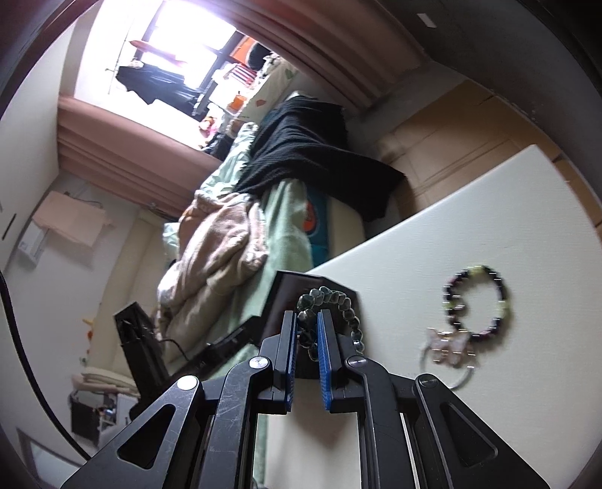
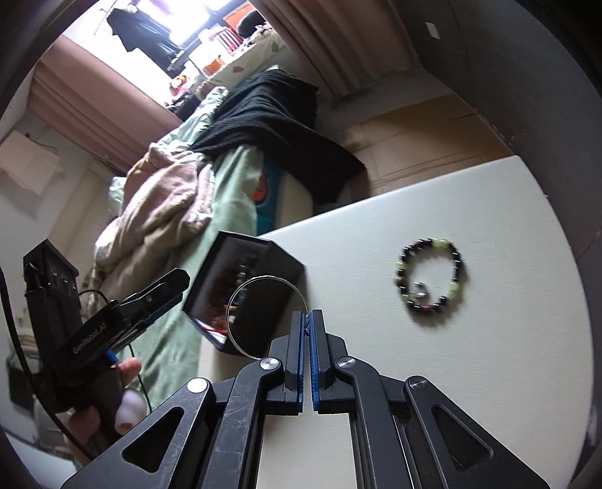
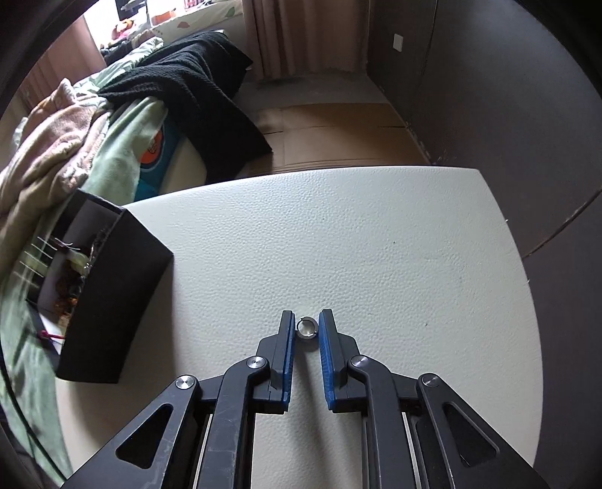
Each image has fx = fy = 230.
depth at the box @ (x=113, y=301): 105 millimeters.
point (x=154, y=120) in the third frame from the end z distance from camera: 1440 millimeters.
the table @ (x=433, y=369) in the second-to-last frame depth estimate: 142 millimeters.
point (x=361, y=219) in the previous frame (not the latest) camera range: 240 millimeters.
